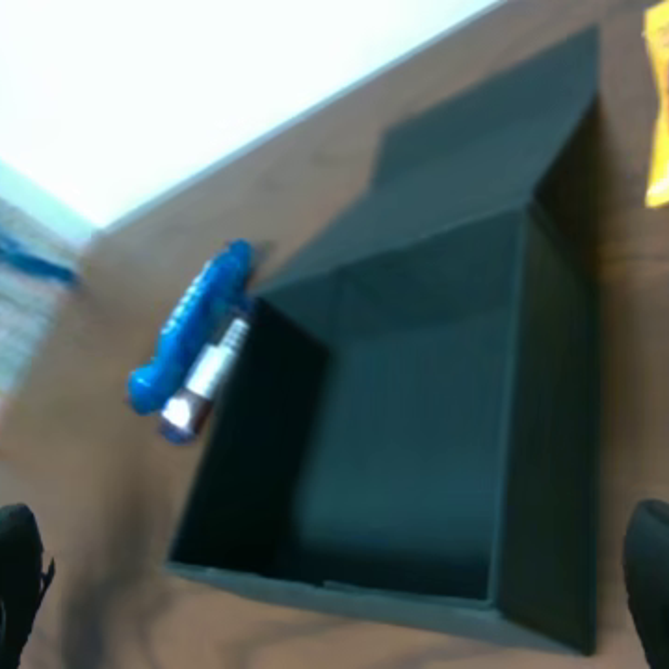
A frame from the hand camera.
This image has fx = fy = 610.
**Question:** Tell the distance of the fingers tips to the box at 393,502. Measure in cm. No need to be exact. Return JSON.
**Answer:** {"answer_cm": 26}

